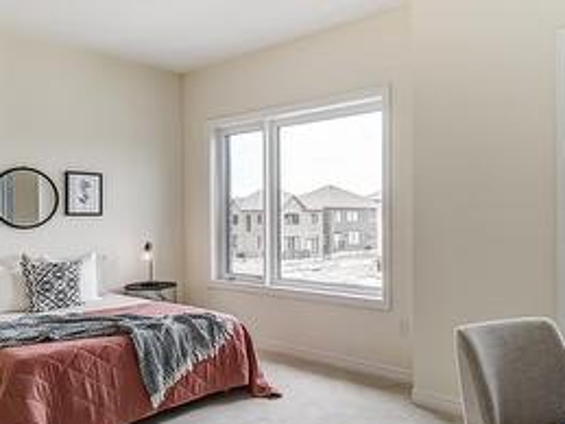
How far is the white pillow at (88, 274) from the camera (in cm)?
443.8
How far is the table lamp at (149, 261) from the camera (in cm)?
537.1
